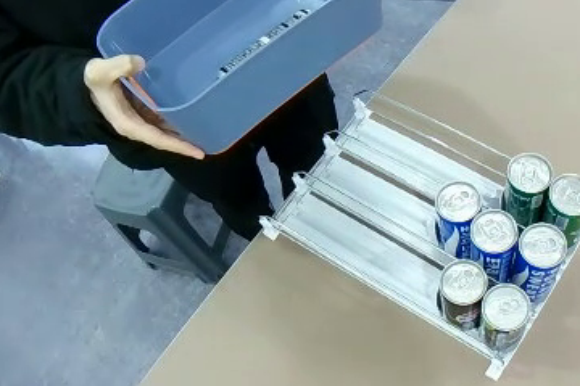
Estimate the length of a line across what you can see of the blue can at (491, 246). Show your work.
True size ≈ 4.9 cm
Endpoints: (471, 246), (516, 246)
Size in pixels = 516 − 471 = 45 px
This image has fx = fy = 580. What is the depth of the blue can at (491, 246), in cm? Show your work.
Distance from the camera = focal length × true size ÷ size in pixels = 580 × 4.9 ÷ 45 = 63.2 cm
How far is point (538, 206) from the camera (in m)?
0.646
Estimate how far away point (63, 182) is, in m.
2.087
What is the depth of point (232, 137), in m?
0.597
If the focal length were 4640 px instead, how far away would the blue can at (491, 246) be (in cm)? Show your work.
Distance from the camera = focal length × true size ÷ size in pixels = 4640 × 4.9 ÷ 45 = 505.2 cm
